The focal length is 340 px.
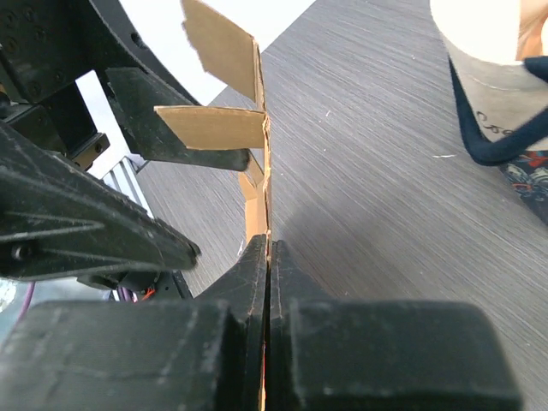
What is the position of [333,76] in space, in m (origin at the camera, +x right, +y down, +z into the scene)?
(0.094, -0.208, 0.542)

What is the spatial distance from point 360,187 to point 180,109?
1.122 feet

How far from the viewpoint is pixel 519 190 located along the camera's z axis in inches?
12.01

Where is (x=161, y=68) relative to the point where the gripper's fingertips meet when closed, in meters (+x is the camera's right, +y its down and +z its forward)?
(-0.055, -0.087, 0.020)

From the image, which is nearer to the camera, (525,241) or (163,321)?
(163,321)

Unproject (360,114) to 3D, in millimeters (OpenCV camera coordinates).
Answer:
(123, -132, 486)

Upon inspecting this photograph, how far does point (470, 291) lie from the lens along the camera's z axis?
0.331 metres

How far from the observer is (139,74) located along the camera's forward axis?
162 millimetres

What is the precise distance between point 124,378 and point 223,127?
115mm

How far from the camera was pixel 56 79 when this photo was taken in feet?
0.508

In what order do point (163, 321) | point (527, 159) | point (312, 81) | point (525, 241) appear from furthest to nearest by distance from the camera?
point (312, 81) > point (525, 241) > point (527, 159) > point (163, 321)

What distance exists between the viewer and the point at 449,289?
0.340 metres

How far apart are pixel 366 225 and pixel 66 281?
57.8cm

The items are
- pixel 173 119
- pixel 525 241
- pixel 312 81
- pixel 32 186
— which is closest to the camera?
pixel 32 186

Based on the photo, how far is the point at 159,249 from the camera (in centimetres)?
12.6

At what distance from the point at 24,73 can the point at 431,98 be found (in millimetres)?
444

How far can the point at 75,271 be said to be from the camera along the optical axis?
137mm

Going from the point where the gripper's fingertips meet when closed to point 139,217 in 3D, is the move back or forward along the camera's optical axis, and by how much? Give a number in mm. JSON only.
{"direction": "back", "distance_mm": 27}

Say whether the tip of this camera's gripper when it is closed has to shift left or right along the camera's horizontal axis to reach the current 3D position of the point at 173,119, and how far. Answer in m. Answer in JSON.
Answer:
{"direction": "left", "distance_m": 0.038}

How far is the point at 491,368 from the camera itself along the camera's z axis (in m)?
0.031

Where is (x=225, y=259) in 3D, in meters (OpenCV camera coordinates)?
(-0.072, 0.079, 0.487)

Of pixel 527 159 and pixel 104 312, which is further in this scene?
pixel 527 159

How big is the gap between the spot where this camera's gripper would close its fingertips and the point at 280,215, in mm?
327

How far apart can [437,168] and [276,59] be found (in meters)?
0.377

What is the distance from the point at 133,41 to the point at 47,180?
0.290 ft

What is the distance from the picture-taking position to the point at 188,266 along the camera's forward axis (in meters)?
0.133
